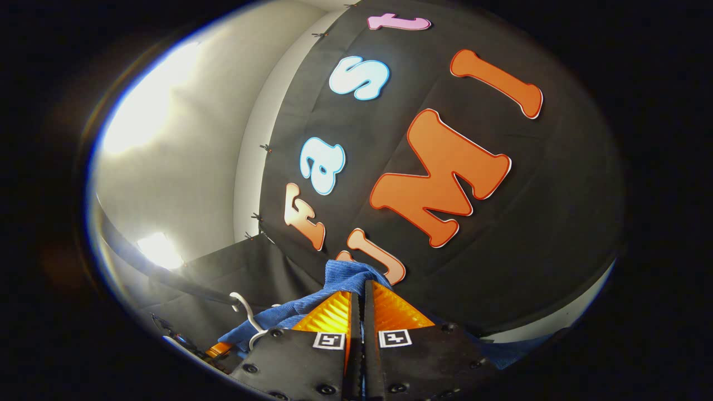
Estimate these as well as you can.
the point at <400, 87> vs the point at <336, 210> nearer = point at <400, 87>
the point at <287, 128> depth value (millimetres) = 752
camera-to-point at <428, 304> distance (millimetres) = 612
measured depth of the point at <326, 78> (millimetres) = 545
